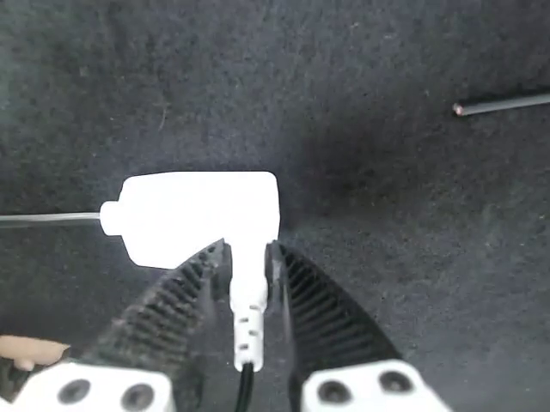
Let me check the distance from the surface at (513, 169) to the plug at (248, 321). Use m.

0.098 m

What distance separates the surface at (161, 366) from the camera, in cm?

8.0 cm

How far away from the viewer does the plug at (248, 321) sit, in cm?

11.4 cm

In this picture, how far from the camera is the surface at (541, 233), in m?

0.147 m

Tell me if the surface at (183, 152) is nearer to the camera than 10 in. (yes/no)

yes

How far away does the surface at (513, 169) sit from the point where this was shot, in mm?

128 mm

